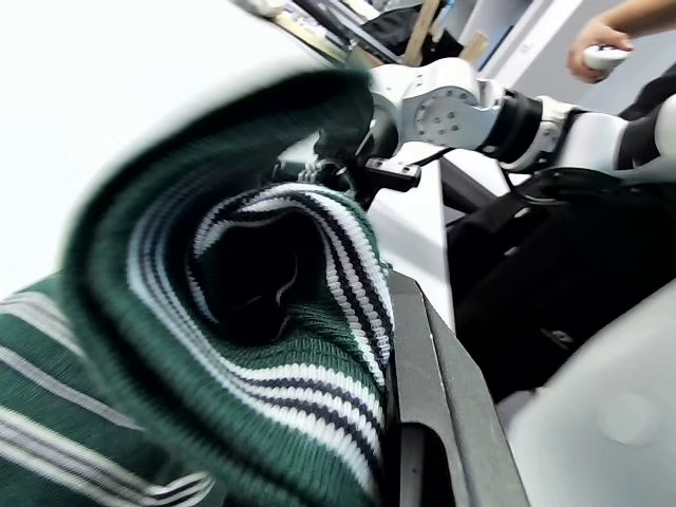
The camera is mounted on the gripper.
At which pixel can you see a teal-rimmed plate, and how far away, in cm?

No teal-rimmed plate in view.

Find the distance between the cloth @ column 265, row 350 and the camera.

~6.1 cm.

